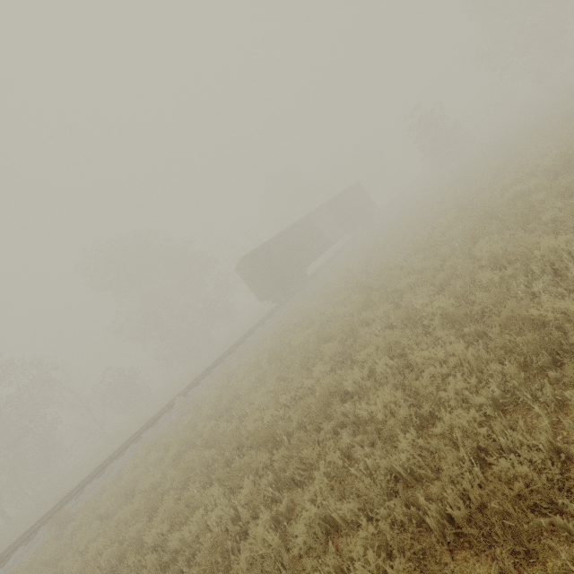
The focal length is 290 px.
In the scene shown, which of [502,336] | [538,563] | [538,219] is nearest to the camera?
[538,563]

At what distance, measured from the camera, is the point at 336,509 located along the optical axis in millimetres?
3656

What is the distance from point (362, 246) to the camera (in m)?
22.9

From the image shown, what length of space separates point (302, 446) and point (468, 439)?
2989mm

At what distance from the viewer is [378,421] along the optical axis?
473 cm

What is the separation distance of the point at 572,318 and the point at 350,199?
29.2 m

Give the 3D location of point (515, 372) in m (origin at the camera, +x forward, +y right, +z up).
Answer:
(3.38, 2.69, -1.01)

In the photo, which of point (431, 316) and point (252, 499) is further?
point (431, 316)

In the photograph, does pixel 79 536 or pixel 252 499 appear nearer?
pixel 252 499

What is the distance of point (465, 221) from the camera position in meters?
9.62

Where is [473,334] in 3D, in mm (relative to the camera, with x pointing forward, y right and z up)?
(4887, 3184, -817)

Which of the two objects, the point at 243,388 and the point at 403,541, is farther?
the point at 243,388

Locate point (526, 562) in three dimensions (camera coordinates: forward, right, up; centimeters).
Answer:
(229, 192, -221)

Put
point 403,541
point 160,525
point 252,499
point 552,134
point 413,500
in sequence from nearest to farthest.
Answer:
point 403,541 < point 413,500 < point 252,499 < point 160,525 < point 552,134

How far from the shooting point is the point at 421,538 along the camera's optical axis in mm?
3027

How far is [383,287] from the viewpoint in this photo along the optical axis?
1006 centimetres

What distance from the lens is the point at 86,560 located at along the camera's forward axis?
7.30 m

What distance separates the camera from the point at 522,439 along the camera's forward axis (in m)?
2.84

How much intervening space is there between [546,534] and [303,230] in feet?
79.1

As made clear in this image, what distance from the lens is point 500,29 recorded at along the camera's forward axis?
34000 mm
